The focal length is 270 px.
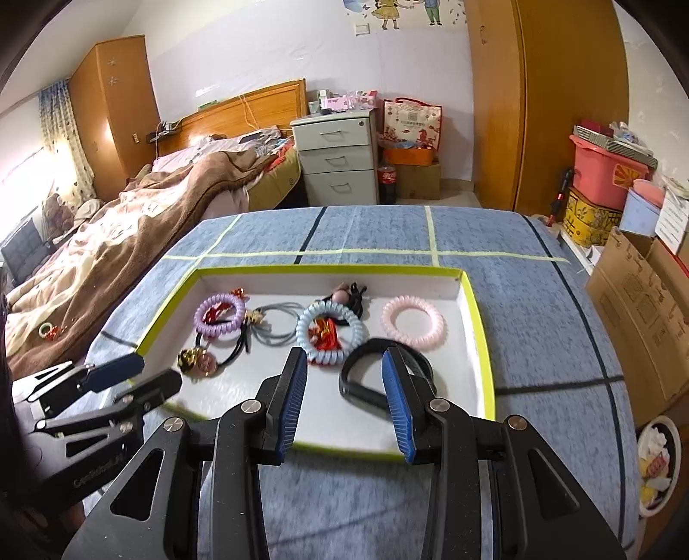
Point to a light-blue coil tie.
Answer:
[331, 331]

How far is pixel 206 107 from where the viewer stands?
57.04 inches

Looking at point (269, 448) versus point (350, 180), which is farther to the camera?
point (350, 180)

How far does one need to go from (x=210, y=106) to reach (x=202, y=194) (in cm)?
139.6

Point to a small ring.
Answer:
(45, 329)

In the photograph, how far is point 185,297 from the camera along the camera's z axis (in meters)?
0.247

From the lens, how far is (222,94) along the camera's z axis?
1.420 metres

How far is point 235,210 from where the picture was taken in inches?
32.44

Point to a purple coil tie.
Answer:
(219, 318)

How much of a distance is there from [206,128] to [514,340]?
2.183m

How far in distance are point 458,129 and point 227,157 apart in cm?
135.1

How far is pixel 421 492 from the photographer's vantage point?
117 millimetres

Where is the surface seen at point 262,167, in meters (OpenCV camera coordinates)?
(-0.361, -0.550, 1.075)

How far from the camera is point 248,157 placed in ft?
3.830

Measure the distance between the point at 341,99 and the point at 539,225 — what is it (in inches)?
56.26

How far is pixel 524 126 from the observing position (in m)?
0.632

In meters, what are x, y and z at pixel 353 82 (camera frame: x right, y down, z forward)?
(0.069, -1.274, 1.273)

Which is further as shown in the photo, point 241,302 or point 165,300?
point 165,300

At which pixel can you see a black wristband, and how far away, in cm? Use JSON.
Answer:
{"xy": [350, 385], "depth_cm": 15.9}

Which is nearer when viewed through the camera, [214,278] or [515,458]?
[515,458]

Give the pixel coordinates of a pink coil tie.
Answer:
[413, 323]

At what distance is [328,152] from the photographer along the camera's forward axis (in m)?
1.199
